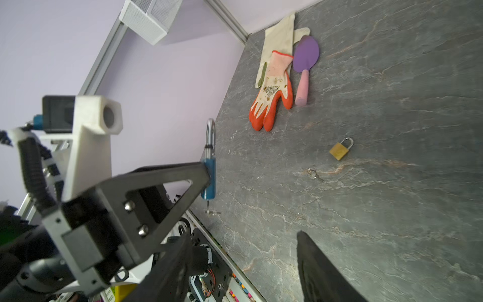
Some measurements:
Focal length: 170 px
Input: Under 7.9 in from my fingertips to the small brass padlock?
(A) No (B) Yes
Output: A
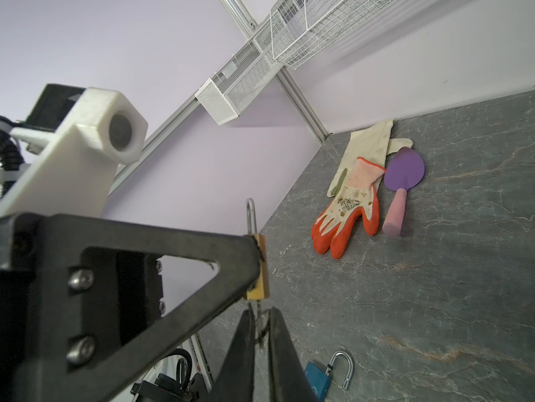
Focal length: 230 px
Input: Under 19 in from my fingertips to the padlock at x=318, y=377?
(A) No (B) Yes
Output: B
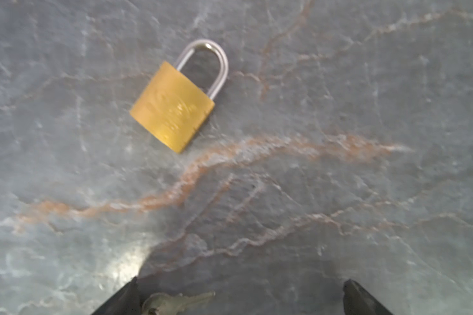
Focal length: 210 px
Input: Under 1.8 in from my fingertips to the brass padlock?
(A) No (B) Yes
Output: A
